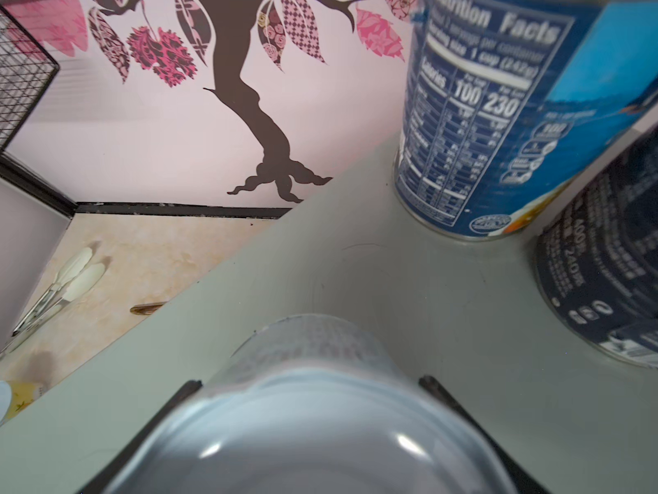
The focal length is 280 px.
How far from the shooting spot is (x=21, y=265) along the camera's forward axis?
59.3 cm

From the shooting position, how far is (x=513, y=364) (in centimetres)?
13.2

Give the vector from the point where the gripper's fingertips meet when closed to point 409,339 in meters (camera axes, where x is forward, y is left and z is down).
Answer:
(0.043, -0.046, -0.005)

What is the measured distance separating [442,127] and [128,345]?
7.34 inches

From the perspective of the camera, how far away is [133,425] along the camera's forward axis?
134 mm

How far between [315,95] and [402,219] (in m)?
0.302

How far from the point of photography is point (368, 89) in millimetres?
380

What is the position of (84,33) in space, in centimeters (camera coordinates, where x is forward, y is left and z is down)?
(32.5, 31.8, -25.9)

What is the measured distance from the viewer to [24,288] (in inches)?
23.77

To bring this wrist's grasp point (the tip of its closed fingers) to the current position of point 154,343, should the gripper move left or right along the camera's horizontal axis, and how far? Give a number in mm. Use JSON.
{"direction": "left", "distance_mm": 89}

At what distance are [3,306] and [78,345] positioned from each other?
247mm

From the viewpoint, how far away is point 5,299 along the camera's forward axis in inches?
22.47

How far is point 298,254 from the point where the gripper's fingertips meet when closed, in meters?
0.079

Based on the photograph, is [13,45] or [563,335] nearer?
[563,335]

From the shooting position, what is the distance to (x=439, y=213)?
14.3cm

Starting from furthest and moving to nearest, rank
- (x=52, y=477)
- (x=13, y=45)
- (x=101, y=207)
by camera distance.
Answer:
1. (x=101, y=207)
2. (x=13, y=45)
3. (x=52, y=477)

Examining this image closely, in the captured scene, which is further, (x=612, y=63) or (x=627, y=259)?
(x=627, y=259)

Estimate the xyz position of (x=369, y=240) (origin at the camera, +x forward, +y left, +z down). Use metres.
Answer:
(0.162, -0.022, -0.004)

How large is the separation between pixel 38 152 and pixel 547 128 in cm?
80.9

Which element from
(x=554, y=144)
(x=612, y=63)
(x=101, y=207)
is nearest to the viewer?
(x=612, y=63)

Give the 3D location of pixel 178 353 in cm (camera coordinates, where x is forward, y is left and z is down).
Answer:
(14.6, 8.2, 5.3)

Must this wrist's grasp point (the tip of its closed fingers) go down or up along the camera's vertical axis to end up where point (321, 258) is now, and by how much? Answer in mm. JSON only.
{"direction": "up", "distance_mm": 40}

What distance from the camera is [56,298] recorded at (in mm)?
546

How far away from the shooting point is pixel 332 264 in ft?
0.517

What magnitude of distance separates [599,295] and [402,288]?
0.241 feet

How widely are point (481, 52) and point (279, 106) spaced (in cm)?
38.3

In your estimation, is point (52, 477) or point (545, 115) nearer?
point (545, 115)
